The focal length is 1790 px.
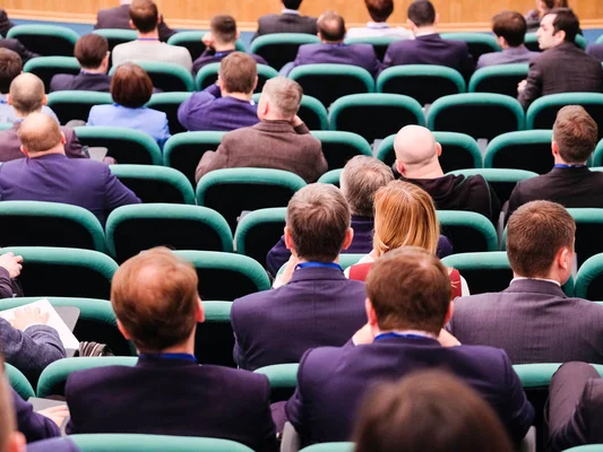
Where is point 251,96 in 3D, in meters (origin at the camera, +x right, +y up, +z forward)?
(-0.30, 0.78, 10.76)

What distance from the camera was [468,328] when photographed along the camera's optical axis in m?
5.62

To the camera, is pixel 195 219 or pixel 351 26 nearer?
pixel 195 219

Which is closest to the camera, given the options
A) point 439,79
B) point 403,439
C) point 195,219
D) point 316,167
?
point 403,439

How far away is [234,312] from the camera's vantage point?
565 centimetres

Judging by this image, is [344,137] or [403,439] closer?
[403,439]

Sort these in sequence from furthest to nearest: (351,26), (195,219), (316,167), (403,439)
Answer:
(351,26)
(316,167)
(195,219)
(403,439)

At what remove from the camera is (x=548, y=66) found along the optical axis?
37.8ft

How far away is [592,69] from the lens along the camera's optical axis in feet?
37.9

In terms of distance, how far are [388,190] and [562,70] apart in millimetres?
5299

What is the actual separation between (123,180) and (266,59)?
5.34 m

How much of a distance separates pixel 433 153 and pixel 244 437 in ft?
11.9

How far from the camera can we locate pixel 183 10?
18.1 metres

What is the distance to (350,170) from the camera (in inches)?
291

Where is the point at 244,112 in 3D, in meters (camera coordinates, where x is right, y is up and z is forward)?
(-0.33, 0.67, 10.51)

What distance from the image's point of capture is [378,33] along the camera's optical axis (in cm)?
1412

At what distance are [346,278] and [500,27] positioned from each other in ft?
23.3

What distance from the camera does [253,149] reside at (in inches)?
361

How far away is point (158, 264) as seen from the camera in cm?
487

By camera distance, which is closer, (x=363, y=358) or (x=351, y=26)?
(x=363, y=358)

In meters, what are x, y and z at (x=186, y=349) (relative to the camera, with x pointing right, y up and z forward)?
(-0.31, -0.33, 4.84)

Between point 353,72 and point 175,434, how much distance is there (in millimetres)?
7250

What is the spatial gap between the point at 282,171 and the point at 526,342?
278 cm
